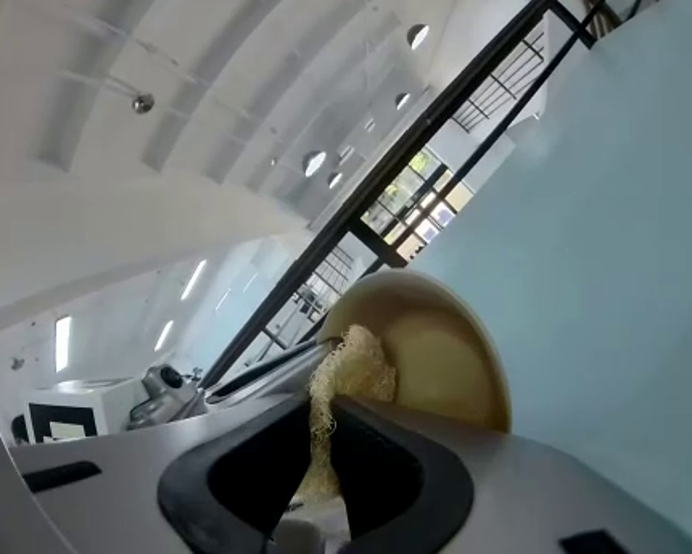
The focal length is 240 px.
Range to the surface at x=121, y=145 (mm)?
Looks like 2092 millimetres.
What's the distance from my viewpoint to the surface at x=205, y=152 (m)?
Estimated at 3.553 metres.
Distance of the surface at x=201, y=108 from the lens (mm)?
Depth: 2845 millimetres.
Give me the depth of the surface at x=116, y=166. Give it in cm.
It's about 214.5 centimetres away.
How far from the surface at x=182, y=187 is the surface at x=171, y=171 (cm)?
Around 34.9 centimetres.
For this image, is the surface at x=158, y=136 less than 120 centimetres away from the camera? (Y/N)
N
